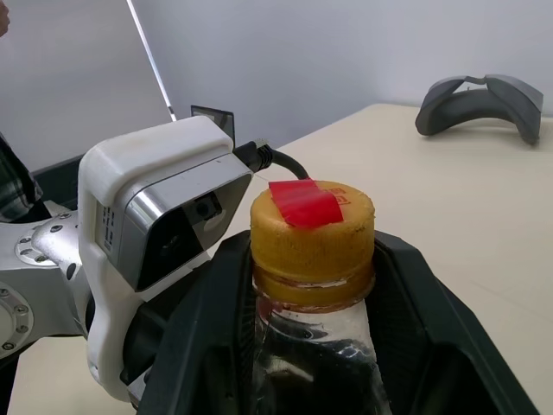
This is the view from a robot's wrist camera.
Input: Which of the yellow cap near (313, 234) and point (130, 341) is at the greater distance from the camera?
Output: Point (130, 341)
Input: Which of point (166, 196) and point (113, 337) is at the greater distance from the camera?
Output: Point (113, 337)
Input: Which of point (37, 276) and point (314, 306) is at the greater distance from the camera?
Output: Point (37, 276)
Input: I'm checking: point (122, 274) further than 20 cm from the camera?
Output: Nope
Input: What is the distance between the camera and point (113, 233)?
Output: About 9.8 cm
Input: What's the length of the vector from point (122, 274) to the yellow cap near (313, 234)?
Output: About 7.1 cm
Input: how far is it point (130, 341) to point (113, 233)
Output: About 5.5 cm
